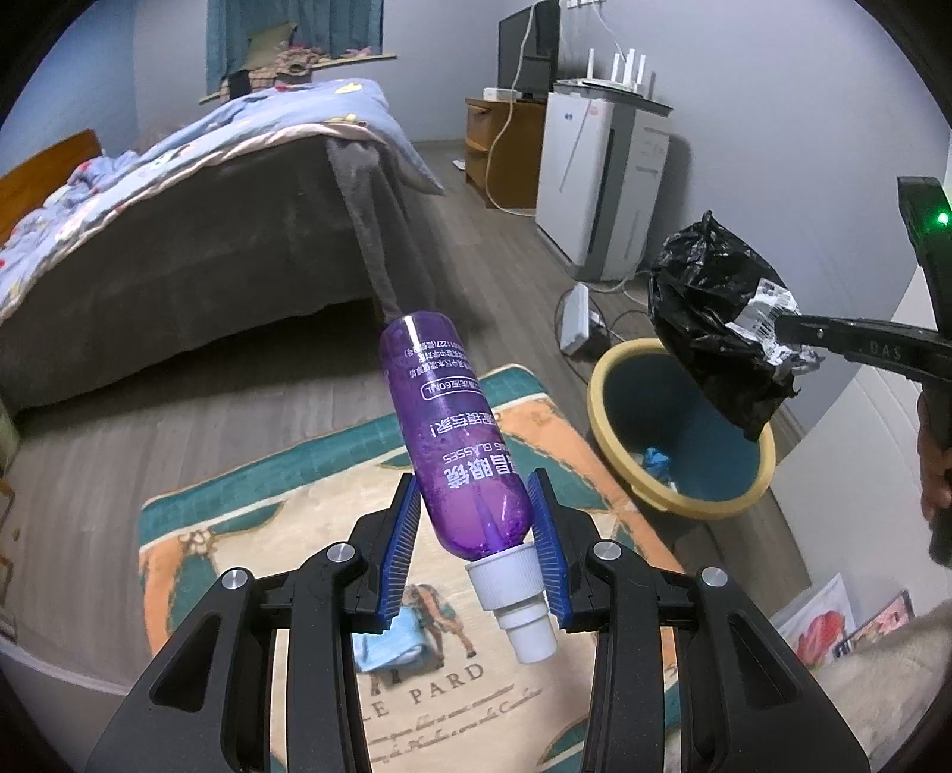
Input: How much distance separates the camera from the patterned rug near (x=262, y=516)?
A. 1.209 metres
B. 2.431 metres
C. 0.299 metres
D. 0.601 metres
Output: C
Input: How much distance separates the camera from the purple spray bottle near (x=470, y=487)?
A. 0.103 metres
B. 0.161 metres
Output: A
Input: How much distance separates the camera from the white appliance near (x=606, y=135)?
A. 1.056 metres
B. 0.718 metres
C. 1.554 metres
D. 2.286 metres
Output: B
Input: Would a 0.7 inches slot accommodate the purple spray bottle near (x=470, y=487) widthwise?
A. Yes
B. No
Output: B
